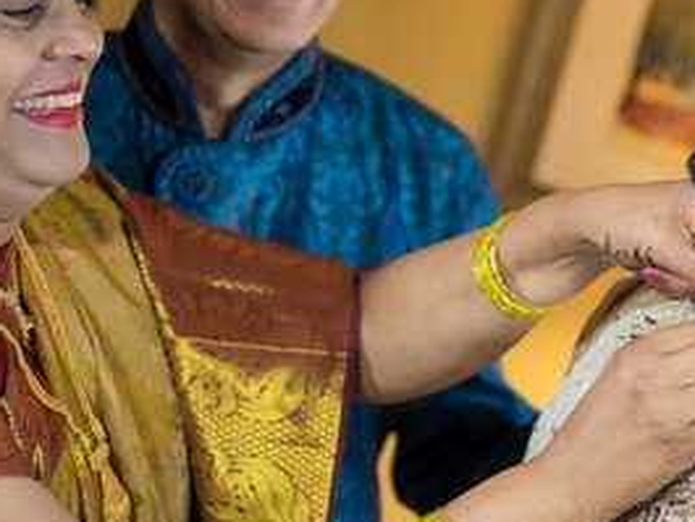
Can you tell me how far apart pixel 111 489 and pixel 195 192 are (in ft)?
2.38

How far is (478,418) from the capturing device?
2319mm

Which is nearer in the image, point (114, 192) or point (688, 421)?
point (688, 421)

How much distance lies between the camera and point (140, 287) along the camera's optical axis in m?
1.89

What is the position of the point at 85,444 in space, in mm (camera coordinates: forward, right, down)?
(1738, -283, 199)

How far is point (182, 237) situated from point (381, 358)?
0.29 m

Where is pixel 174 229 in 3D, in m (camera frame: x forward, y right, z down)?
(1.96, -0.21, -0.04)

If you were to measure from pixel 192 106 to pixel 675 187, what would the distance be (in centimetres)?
95

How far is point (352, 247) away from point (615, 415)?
1.08m

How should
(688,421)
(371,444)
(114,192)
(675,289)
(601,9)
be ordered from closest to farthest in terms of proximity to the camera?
(688,421) < (675,289) < (114,192) < (371,444) < (601,9)

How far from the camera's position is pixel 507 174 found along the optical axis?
372cm

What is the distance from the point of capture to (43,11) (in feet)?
5.51

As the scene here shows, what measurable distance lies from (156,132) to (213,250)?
534 mm

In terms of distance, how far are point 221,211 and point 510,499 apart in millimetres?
1053

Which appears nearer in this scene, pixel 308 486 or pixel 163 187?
pixel 308 486

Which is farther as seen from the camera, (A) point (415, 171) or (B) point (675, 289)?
(A) point (415, 171)

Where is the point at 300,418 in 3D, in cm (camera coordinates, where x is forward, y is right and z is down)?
(187, -5, 19)

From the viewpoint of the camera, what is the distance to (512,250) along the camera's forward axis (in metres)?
1.87

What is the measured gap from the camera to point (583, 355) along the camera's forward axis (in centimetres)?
183

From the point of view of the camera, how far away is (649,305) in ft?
5.79

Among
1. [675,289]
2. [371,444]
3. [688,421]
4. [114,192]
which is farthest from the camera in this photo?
[371,444]

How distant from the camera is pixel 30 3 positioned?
1.66m

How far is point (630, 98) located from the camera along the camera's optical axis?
12.0ft
